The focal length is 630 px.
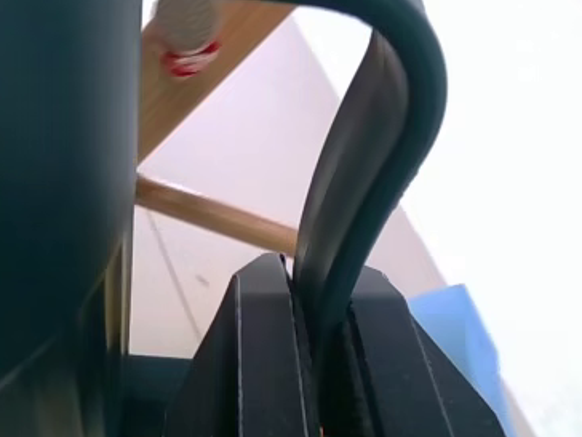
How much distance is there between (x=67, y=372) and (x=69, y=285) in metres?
0.01

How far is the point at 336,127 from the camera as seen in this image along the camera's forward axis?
74mm

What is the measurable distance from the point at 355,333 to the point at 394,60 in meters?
0.03

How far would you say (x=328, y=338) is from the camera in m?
0.08

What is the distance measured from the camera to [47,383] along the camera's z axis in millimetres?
73

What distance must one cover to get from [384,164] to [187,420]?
3.2cm

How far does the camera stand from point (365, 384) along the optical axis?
6.7 cm

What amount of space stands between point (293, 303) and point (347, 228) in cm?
1.5

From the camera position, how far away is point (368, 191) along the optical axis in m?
0.07

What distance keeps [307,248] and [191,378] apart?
0.82 inches

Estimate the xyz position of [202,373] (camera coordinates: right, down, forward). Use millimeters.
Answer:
(-10, 17, 69)

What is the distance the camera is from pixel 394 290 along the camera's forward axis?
0.08 meters

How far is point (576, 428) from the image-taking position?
641mm

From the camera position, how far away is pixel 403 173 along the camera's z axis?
64 mm

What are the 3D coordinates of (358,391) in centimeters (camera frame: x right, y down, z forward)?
(0.7, 1.8, 6.6)

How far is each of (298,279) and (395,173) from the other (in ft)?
0.07

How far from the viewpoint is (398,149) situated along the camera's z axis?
62mm

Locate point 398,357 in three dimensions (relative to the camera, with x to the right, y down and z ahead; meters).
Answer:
(0.011, 0.015, 0.069)
